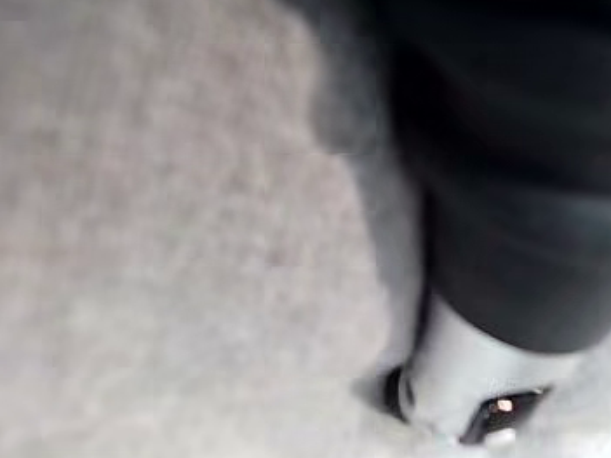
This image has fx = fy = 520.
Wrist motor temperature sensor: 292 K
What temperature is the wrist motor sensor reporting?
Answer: 292 K
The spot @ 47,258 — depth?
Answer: 0.088 m
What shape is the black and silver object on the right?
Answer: Roughly cylindrical
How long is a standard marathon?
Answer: About 42.2 kilometres
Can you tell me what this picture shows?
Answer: A blurry close-up of a black and silver cylindrical object on the right, against a plain light greyish-beige surface.
